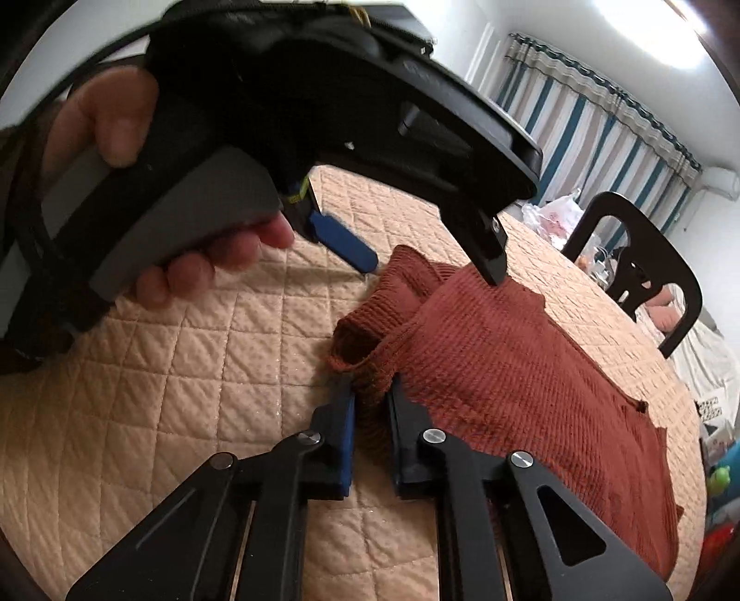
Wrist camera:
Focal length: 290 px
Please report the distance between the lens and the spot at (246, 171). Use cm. It's roughly 7.2 cm from the lens.
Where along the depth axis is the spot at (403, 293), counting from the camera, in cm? 16.6 cm from the camera.
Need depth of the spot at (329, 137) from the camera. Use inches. Estimated at 3.1 in.
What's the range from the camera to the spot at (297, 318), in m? It's 0.160 m away.
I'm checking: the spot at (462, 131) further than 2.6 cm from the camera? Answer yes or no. yes
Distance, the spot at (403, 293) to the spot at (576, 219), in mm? Approximately 1394 mm.
